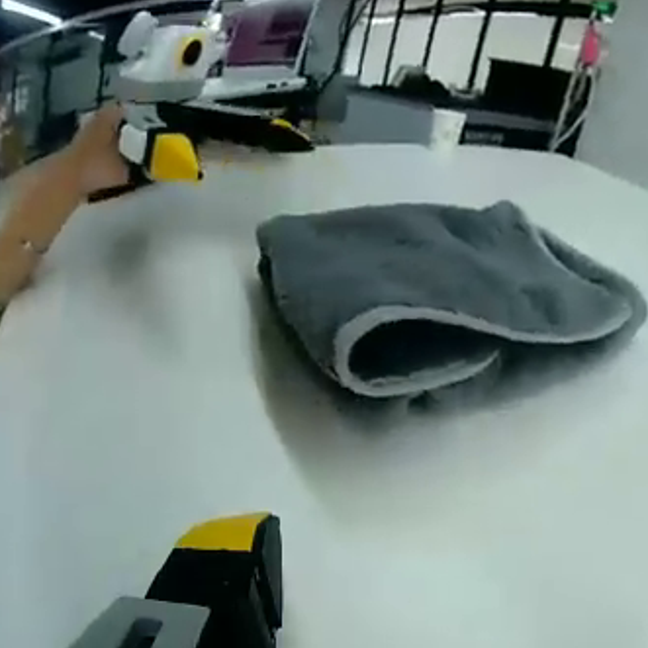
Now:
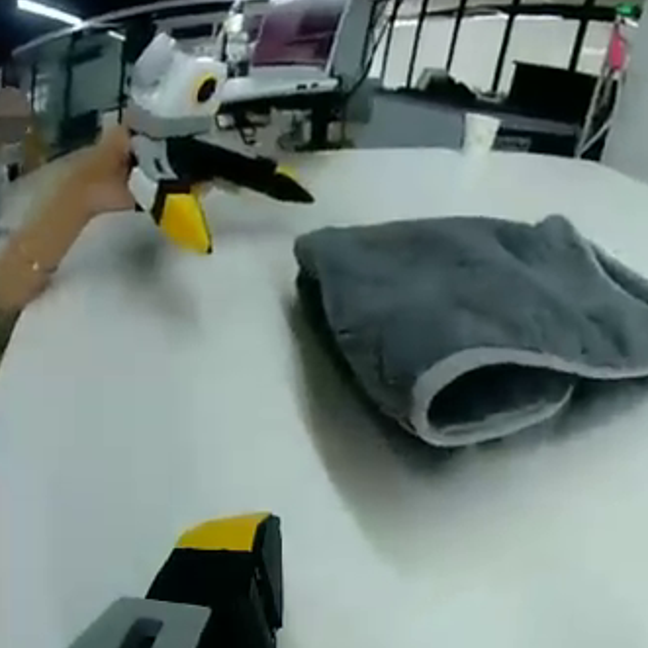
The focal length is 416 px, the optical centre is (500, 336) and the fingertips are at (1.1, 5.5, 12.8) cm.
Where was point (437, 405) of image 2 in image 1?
[357, 363]
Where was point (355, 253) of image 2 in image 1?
[307, 237]
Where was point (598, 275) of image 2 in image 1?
[541, 254]
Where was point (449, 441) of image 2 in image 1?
[374, 391]
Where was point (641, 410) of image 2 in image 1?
[579, 380]
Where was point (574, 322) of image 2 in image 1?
[506, 292]
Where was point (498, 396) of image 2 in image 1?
[423, 354]
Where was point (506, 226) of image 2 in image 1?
[451, 210]
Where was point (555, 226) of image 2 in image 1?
[502, 210]
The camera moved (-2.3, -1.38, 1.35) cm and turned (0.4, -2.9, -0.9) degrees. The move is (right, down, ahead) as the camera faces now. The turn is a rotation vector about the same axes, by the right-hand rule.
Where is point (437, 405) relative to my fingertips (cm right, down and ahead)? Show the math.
Same point in image 1: (357, 363)
Lens distortion: too large to triangulate
Depth ~ 14.5 cm
Right of the camera = (x - centre x) * depth / focal length = (437 - 500) * 14.5 / 416 = -2.2 cm
Down from the camera = (y - centre y) * depth / focal length = (405 - 336) * 14.5 / 416 = 2.4 cm
From the fingertips = (right, down, depth) - fingertips = (-2.2, 2.4, 14.5) - (1.1, 5.5, 12.8) = (-3.3, -3.1, 1.7) cm
If I closed now, would that point be between the fingertips? no
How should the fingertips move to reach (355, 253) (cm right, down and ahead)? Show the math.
Same point in image 1: (307, 237)
Lens distortion: too large to triangulate
Depth ~ 21.5 cm
Right of the camera ~ -7.9 cm
Down from the camera ~ -4.5 cm
From the fingertips = (right, down, depth) - fingertips = (-7.9, -4.5, 21.5) - (1.1, 5.5, 12.8) = (-9.0, -10.0, 8.7) cm
If I closed now, would that point be between the fingertips? no
